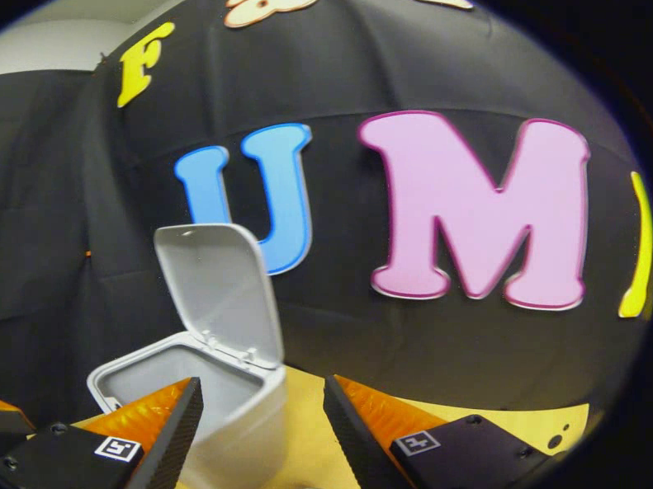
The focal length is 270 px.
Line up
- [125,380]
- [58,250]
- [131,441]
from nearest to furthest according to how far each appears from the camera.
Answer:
[131,441] < [125,380] < [58,250]

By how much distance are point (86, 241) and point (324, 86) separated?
1.059m

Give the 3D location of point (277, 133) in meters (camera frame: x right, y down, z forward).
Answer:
(-0.084, -0.262, 0.496)

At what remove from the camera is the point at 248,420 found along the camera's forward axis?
0.747 feet

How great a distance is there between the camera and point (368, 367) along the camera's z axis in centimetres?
53.4

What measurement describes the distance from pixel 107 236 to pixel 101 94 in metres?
0.801

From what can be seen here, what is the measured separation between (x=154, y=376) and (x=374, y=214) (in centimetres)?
50.6

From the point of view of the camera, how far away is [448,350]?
439 mm

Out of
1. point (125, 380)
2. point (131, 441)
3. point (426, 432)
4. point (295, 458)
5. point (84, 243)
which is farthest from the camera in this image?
point (84, 243)

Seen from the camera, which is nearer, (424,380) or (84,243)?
(424,380)

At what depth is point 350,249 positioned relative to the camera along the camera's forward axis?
0.495 m

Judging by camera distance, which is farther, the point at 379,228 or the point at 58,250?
the point at 58,250

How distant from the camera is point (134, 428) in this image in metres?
0.059

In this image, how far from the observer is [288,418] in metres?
0.480

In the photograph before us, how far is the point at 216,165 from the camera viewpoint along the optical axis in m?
0.575

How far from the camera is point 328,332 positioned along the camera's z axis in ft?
1.853

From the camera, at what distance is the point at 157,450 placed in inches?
1.95

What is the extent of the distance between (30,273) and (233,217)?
77.4 centimetres

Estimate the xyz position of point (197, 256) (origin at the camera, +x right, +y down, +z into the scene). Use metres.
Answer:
(-0.176, 0.018, 0.332)

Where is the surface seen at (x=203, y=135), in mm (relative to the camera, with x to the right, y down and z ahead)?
(-288, -326, 570)

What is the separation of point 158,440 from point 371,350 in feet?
1.708

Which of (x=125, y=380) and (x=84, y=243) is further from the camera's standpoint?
(x=84, y=243)

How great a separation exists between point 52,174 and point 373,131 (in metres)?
1.074
